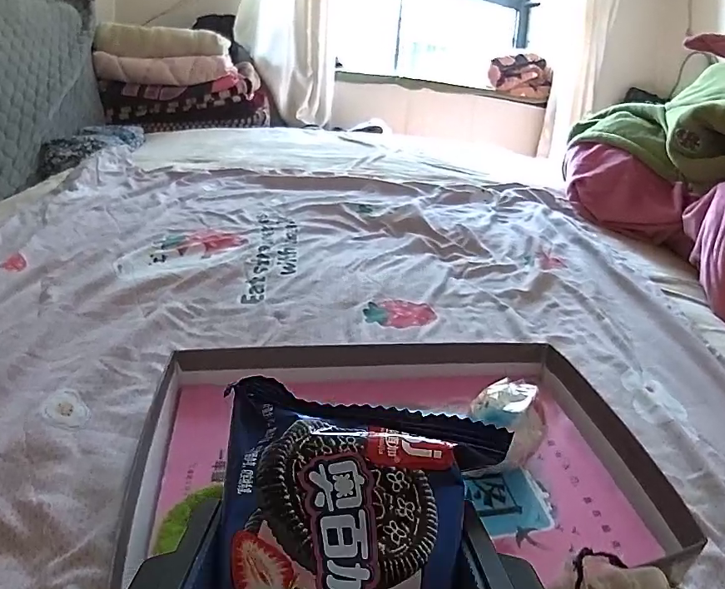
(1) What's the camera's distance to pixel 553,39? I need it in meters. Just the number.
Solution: 2.85
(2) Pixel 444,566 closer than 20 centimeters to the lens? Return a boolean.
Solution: true
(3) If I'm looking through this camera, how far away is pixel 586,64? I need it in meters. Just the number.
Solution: 2.61
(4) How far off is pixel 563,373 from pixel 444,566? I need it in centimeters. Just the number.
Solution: 32
